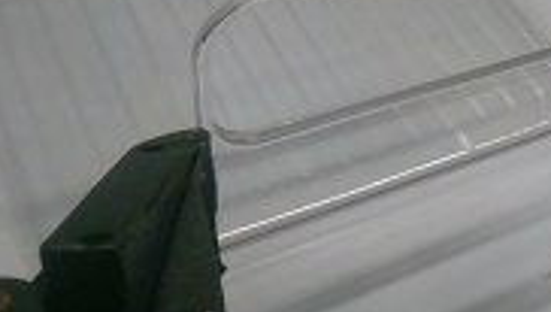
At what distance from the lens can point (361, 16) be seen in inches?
7.77

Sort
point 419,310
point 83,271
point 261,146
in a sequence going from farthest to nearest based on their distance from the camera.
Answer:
point 261,146
point 419,310
point 83,271

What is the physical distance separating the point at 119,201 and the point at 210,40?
0.094 ft

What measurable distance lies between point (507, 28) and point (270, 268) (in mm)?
110

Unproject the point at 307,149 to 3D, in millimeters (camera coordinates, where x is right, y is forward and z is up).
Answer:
(8, 168, 1)

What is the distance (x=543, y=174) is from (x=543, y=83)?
0.03 m

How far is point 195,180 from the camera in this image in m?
0.09

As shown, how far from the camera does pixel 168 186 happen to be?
8.5 cm

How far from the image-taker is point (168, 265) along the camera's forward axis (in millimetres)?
85

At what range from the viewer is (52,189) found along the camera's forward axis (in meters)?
0.12

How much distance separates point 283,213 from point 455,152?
5.0 centimetres

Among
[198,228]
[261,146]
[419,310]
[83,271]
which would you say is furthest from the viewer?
[261,146]

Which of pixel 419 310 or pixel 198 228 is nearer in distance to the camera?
pixel 198 228

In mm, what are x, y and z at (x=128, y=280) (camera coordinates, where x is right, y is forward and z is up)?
(-16, 74, -14)

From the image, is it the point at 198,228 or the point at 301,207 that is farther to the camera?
the point at 301,207

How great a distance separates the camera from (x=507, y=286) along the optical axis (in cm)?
14.8

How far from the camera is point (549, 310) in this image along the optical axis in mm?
144

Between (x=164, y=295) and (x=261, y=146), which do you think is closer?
(x=164, y=295)

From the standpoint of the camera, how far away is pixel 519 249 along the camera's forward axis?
15.4 cm

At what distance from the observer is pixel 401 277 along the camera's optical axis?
148 mm

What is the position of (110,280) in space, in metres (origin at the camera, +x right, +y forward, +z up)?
(-0.018, 0.073, -0.014)

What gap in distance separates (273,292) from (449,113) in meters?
0.07
